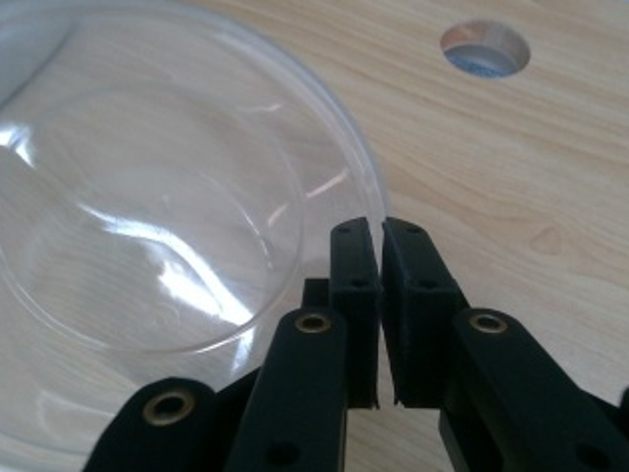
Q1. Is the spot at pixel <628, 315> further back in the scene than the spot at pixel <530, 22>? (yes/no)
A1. No.

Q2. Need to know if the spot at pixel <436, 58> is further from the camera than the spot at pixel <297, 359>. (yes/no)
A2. Yes.

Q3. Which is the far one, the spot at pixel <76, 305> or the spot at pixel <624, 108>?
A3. The spot at pixel <624, 108>.

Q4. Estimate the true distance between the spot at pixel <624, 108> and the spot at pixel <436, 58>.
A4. 9.9 cm.

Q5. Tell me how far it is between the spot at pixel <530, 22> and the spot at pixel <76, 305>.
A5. 27.9 cm.

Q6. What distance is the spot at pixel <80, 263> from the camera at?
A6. 18.2 cm.

